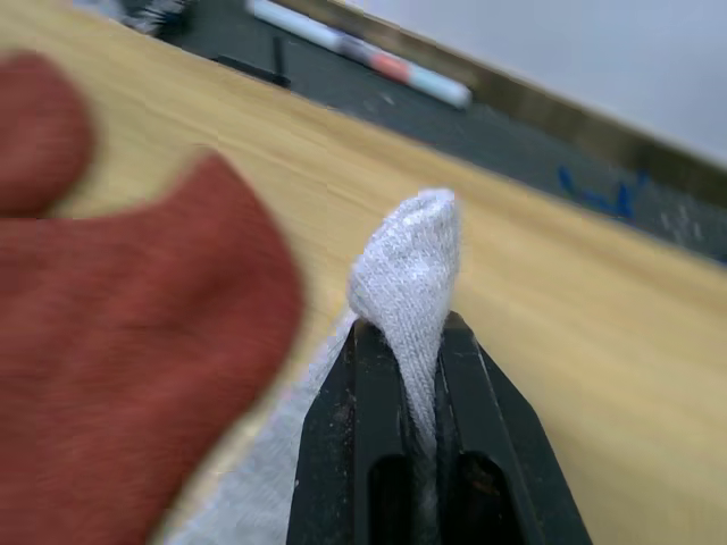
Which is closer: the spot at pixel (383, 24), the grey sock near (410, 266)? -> grey sock near (410, 266)
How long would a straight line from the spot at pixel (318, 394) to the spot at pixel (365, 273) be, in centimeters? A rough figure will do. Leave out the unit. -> 2
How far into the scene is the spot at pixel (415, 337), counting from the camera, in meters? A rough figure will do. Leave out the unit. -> 0.07
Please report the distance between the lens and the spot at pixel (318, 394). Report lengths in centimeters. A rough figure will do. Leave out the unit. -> 7
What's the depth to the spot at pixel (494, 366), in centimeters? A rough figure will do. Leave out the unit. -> 7
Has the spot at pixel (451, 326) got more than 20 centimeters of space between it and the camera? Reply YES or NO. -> NO
